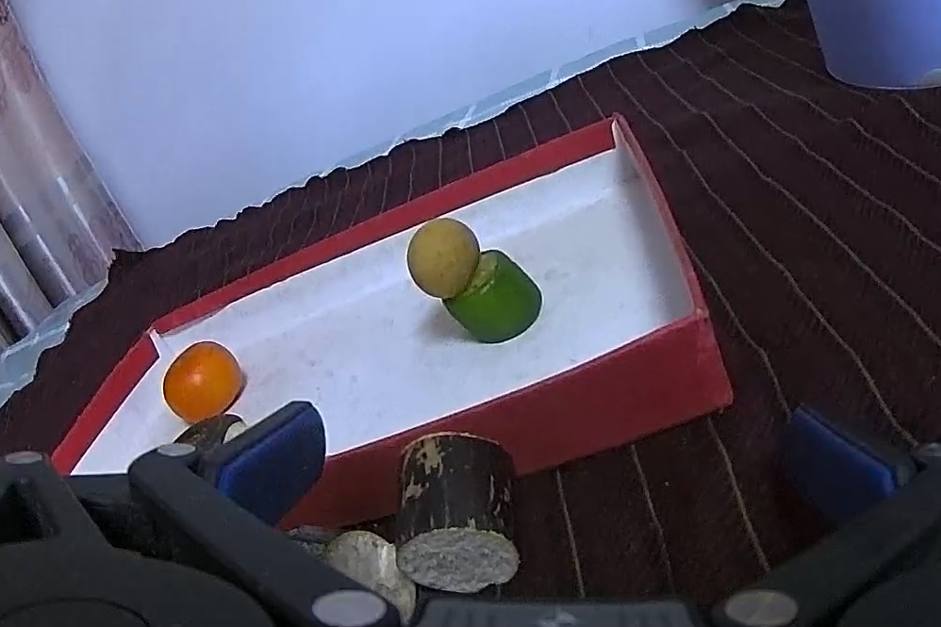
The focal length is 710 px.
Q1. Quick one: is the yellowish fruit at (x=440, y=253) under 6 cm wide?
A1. yes

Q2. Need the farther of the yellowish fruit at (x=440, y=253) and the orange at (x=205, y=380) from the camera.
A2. the orange

